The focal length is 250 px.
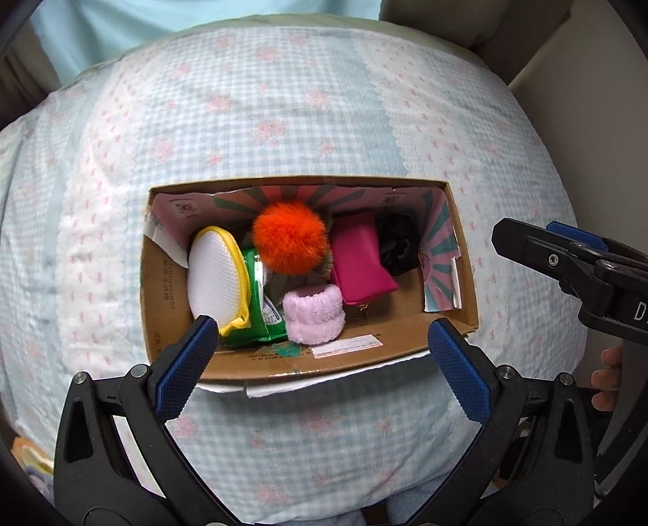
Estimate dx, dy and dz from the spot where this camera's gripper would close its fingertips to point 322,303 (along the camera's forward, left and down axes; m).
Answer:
(0.098, 0.001, 0.017)

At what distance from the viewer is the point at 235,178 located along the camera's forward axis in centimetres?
21.0

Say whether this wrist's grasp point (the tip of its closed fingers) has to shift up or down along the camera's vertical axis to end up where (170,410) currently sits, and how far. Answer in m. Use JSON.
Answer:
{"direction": "down", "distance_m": 0.023}

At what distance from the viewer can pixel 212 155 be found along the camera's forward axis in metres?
0.315

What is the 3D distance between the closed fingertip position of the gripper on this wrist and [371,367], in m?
0.100

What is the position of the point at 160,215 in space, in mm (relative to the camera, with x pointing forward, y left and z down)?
(207, 162, -32)

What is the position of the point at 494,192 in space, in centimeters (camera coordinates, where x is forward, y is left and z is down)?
(38.4, -31.9, -10.4)

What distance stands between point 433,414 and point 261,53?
2.269ft

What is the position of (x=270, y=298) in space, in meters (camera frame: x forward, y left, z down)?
(0.279, 0.063, 0.058)

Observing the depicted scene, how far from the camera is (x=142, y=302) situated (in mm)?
170

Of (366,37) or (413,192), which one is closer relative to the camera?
(413,192)

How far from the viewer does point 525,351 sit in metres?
0.318

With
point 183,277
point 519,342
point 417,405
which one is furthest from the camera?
point 519,342

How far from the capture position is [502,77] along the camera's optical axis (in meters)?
0.600

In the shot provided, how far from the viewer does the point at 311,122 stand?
1.153 feet

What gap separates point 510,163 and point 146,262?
2.112 feet

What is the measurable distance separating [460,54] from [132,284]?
0.965m

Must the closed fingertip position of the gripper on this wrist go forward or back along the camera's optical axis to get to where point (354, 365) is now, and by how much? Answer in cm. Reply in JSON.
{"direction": "forward", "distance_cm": 5.7}

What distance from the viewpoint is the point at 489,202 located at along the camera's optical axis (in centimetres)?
37.7

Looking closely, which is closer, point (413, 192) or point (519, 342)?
point (413, 192)

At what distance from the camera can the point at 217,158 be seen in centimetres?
31.6

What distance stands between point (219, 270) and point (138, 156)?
26.9cm

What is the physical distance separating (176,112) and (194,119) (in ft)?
0.150

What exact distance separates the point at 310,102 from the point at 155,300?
0.359m

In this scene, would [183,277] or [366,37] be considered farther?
[366,37]

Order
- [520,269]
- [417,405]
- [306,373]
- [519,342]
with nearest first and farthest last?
[306,373] < [417,405] < [519,342] < [520,269]

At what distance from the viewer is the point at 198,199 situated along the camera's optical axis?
0.720ft
